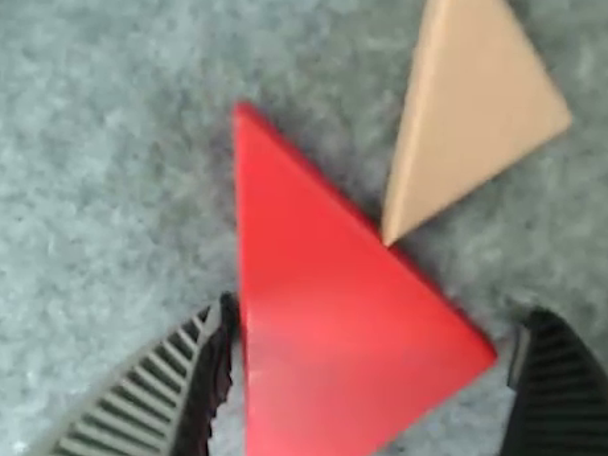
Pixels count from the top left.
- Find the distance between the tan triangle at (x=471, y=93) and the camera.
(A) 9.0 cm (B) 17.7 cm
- A
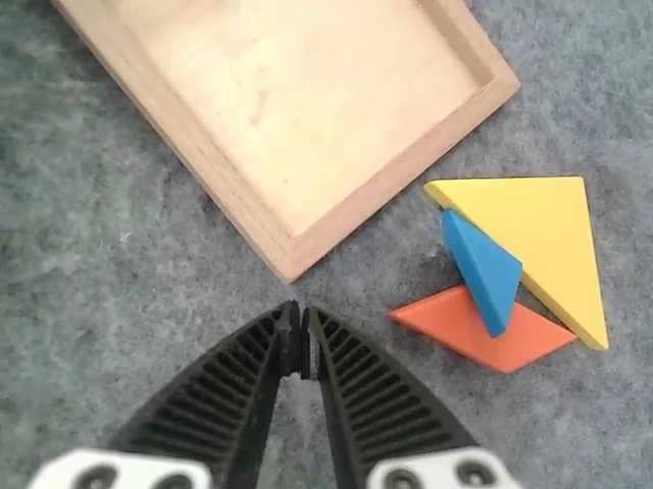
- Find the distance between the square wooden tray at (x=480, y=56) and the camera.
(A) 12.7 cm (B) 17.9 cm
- B
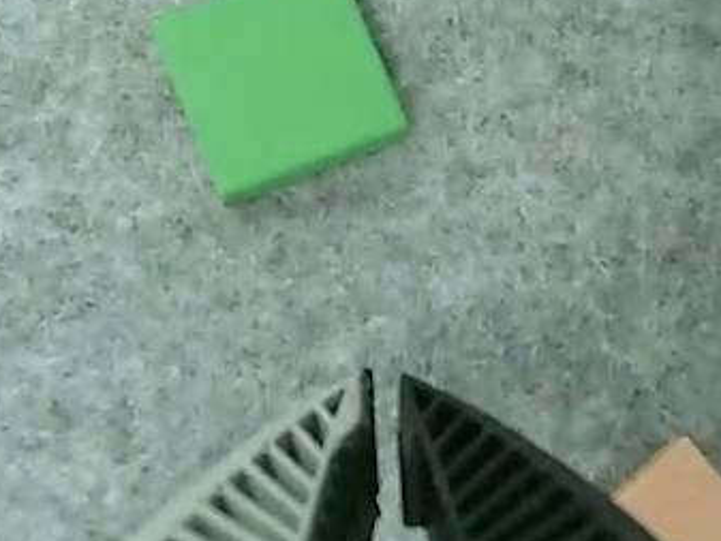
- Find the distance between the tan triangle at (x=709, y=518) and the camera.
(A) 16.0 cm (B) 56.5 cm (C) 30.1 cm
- A
